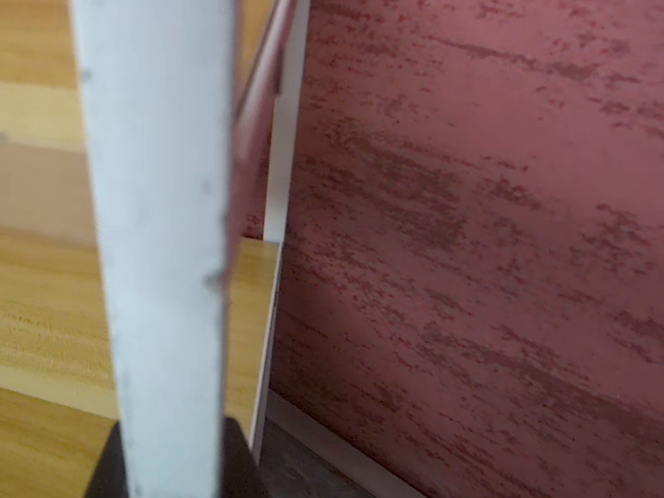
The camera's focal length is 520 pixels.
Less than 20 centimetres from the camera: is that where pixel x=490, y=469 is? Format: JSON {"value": false}
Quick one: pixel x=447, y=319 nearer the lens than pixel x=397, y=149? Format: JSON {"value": false}
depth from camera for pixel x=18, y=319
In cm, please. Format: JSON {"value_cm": 22.9}
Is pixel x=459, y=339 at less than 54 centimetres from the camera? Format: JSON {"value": true}
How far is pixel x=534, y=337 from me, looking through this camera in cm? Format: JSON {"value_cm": 31.7}
